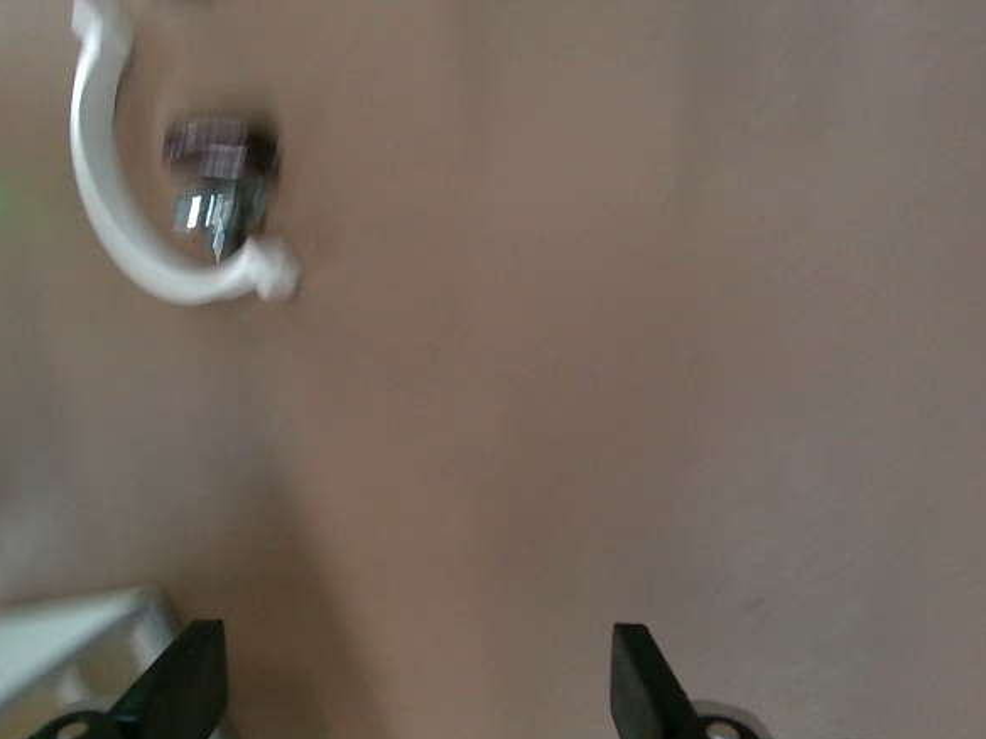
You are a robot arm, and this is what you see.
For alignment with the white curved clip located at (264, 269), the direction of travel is left.
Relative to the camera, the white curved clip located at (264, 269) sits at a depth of 37.1 centimeters.
